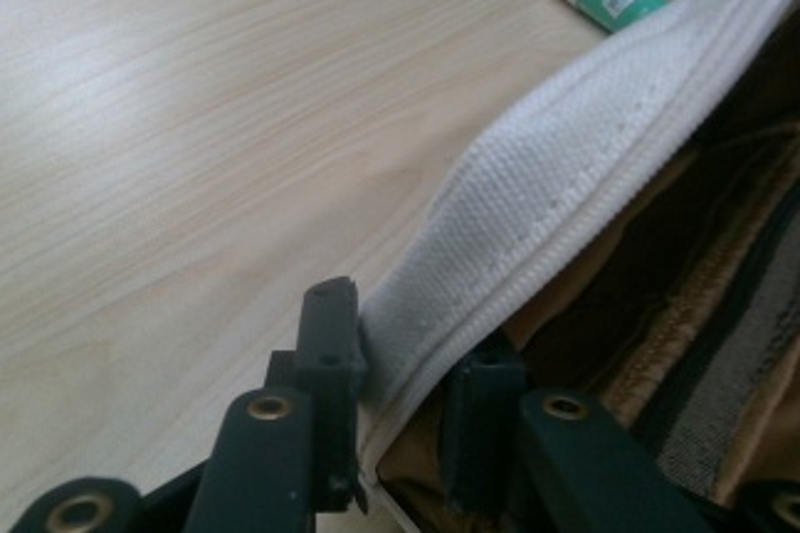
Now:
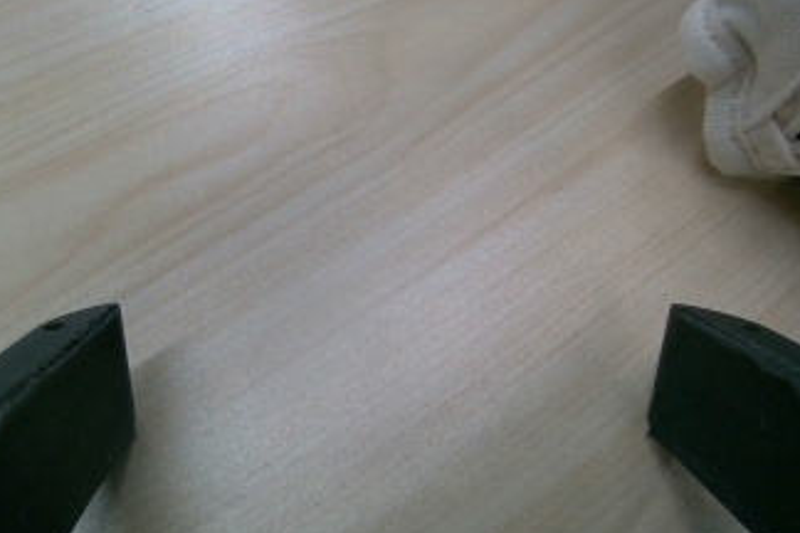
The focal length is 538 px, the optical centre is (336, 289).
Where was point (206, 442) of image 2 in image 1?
out of view
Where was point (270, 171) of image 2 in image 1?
[0, 505]
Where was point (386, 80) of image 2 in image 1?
[119, 383]
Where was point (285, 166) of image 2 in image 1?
[15, 497]
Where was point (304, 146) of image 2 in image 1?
[36, 471]
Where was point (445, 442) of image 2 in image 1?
out of view
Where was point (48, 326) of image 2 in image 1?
on the gripper
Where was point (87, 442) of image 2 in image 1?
on the gripper
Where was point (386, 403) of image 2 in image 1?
out of view
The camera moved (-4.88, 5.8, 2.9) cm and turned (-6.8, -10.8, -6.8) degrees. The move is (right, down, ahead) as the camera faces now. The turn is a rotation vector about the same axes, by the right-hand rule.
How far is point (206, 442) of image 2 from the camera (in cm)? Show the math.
Match in image 1: out of view, so can't triangulate
Depth ≈ 10.1 cm
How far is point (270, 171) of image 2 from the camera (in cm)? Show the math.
Match in image 1: (0, 505)
Lens distortion: small
Without the rotation = (0, 505) rotated by (6.8, 10.8, 6.8) degrees = (120, 388)
Parallax in y = 388 - 171 = 217 px
Pixels from centre = 388 - 289 = 99 px
Depth = (focal length · move down - pixels from centre · move ahead) / parallax = (538 · 5.8 - 99 · 2.9) / 217 = (3120.4 - 287.1) / 217 = 2833.3 / 217 = 13.1 cm
